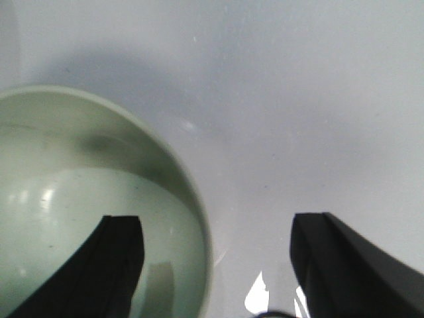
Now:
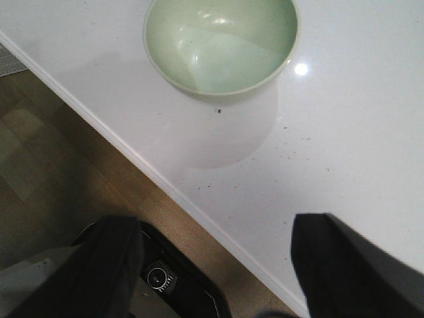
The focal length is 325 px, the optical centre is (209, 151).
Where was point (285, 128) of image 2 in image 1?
out of view
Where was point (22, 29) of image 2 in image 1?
out of view
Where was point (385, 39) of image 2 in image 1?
[398, 104]
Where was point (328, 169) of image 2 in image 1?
out of view
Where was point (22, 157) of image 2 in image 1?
out of view
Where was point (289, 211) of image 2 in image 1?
out of view
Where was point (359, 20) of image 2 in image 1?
[342, 71]
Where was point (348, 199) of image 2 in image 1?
out of view
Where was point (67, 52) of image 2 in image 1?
out of view
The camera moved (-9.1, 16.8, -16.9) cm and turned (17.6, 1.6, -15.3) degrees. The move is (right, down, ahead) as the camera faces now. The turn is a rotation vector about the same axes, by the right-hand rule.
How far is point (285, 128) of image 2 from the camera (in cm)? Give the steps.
Match in image 1: out of view, so can't triangulate
Depth ≈ 31.4 cm
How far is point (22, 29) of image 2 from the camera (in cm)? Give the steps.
Match in image 1: out of view, so can't triangulate
Depth ≈ 37.6 cm
